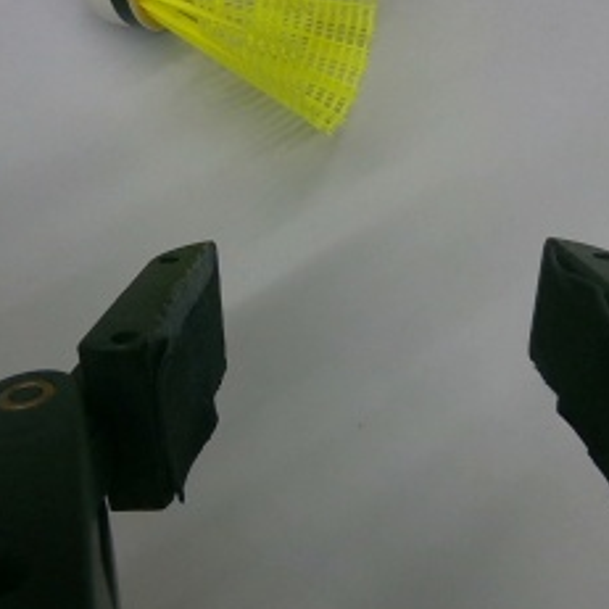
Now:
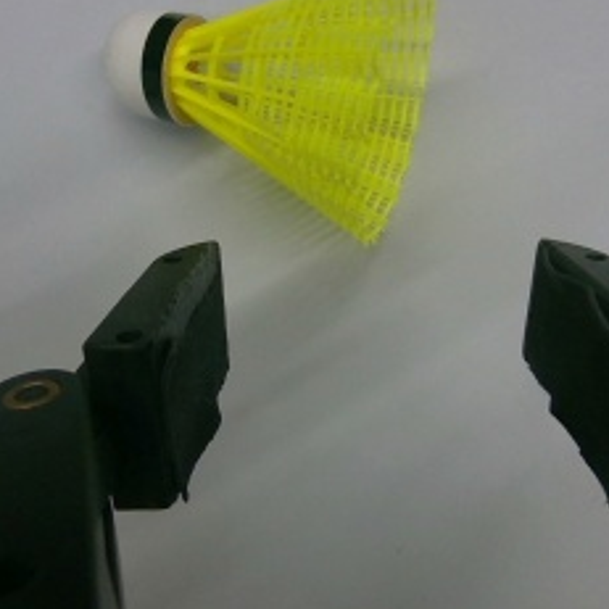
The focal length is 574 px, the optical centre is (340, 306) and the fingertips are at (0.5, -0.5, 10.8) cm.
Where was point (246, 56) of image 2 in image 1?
out of view
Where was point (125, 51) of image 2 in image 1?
out of view
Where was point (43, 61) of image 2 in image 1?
out of view
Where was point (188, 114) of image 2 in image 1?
[154, 17]
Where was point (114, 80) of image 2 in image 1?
out of view
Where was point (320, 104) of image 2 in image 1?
out of view
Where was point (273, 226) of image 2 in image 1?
[239, 128]
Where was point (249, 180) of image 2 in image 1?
[216, 83]
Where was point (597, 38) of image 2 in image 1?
out of view
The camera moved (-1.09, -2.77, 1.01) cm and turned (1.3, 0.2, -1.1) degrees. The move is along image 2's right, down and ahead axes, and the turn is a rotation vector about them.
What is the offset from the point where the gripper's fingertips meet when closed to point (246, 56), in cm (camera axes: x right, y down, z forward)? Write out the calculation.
Match in image 1: out of view, so can't triangulate
Depth by eye ≈ 13.1 cm
Right of the camera = (x - centre x) · depth / focal length = (246 - 340) · 13.1 / 574 = -2.1 cm
Down from the camera = (y - centre y) · depth / focal length = (56 - 306) · 13.1 / 574 = -5.7 cm
From the fingertips = (right, down, depth) - fingertips = (-2.1, -5.7, 13.1) - (0.5, -0.5, 10.8) = (-2.6, -5.2, 2.3) cm
Between the fingers? no
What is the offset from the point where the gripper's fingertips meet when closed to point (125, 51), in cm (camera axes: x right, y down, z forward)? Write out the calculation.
Match in image 1: out of view, so can't triangulate
Depth by eye ≈ 13.9 cm
Right of the camera = (x - centre x) · depth / focal length = (125 - 340) · 13.9 / 574 = -5.2 cm
Down from the camera = (y - centre y) · depth / focal length = (51 - 306) · 13.9 / 574 = -6.2 cm
From the fingertips = (right, down, depth) - fingertips = (-5.2, -6.2, 13.9) - (0.5, -0.5, 10.8) = (-5.7, -5.7, 3.1) cm
Between the fingers? no
